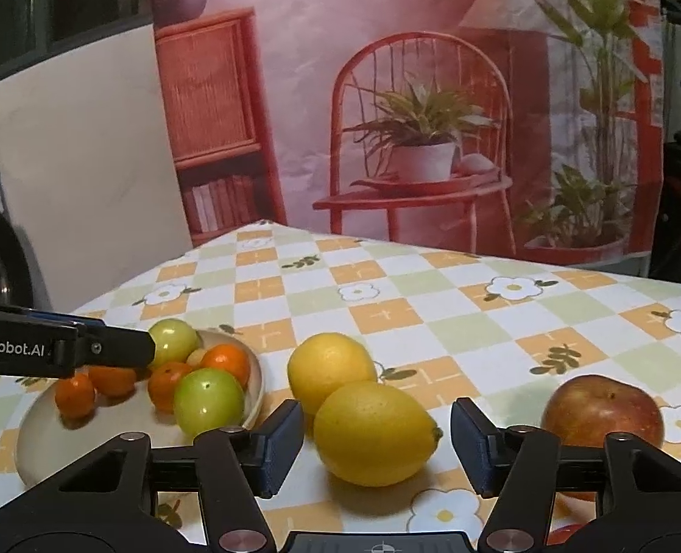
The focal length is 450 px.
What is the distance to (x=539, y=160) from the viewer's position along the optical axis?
1.003 metres

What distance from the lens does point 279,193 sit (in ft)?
3.115

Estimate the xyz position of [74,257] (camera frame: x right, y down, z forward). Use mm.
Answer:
(-822, -68, 1229)

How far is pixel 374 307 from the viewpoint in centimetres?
42.9

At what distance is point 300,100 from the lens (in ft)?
2.899

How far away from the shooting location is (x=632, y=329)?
327mm

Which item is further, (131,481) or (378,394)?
(378,394)

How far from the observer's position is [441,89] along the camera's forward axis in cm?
91.1

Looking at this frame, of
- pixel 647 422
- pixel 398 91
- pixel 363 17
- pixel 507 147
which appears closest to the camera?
pixel 647 422

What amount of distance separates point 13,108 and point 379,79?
1.087 m

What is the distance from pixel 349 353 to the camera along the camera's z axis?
0.273m

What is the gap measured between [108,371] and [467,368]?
275 millimetres

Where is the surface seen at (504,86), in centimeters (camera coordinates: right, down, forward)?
(36.4, -43.8, 92.2)

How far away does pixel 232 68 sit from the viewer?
0.835 metres

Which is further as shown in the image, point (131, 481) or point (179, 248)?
point (179, 248)

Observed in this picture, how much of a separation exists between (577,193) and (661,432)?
103.1 centimetres

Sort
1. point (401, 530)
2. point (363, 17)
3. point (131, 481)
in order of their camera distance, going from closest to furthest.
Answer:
point (131, 481) < point (401, 530) < point (363, 17)

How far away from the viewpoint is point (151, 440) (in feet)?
0.919

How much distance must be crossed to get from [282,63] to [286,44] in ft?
0.139

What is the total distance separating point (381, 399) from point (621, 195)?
3.775 ft

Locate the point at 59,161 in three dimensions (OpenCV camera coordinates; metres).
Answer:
(-0.830, -0.346, 1.123)

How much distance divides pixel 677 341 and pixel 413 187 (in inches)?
29.32

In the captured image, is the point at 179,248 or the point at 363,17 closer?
the point at 363,17
